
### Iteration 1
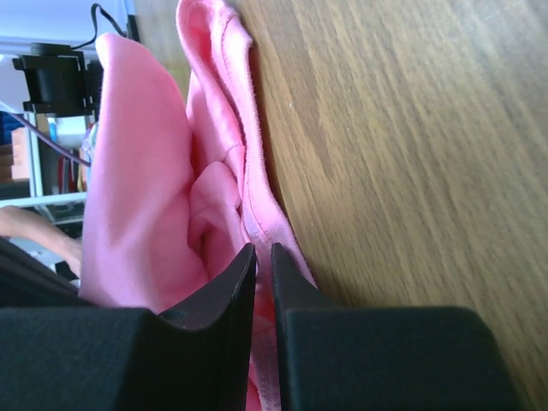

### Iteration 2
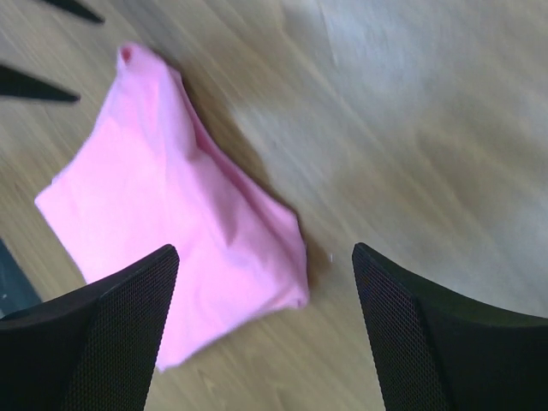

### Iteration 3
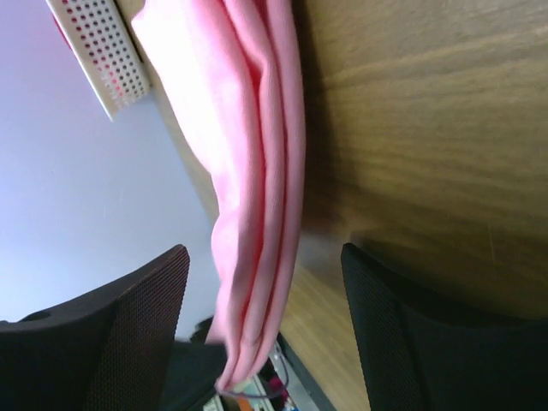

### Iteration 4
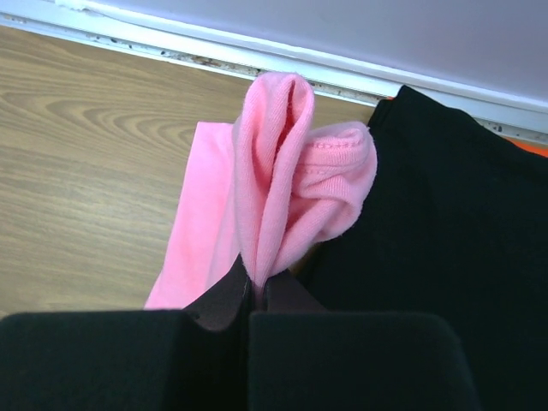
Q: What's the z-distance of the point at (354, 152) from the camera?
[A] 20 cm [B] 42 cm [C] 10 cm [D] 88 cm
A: C
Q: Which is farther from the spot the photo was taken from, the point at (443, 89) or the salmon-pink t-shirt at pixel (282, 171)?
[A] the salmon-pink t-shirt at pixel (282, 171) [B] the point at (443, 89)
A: B
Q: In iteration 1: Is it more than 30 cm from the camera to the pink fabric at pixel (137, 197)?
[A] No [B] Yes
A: A
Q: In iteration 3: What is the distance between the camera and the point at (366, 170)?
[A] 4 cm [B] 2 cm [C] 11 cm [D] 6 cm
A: C
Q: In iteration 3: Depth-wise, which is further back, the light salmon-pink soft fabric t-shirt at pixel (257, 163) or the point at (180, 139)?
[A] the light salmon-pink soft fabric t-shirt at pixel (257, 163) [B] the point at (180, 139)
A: B
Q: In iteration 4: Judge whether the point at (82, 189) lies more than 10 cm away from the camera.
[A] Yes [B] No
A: A
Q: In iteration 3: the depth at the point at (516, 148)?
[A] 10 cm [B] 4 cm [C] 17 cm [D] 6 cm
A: D
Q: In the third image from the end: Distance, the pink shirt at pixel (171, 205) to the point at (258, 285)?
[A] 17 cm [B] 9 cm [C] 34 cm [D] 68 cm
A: B
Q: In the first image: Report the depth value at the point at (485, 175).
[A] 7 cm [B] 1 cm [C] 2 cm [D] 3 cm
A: A
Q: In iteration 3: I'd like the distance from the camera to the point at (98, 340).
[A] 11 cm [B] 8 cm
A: B
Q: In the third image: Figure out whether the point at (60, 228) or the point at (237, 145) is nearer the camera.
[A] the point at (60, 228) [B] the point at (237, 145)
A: B
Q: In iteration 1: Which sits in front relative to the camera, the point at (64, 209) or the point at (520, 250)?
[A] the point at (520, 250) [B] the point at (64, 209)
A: A
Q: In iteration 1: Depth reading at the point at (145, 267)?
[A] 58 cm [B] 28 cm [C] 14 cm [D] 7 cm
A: C
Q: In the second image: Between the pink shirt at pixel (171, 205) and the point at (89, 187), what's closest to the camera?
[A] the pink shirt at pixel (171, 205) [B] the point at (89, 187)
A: A
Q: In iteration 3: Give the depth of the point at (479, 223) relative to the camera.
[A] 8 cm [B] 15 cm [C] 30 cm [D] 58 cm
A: A
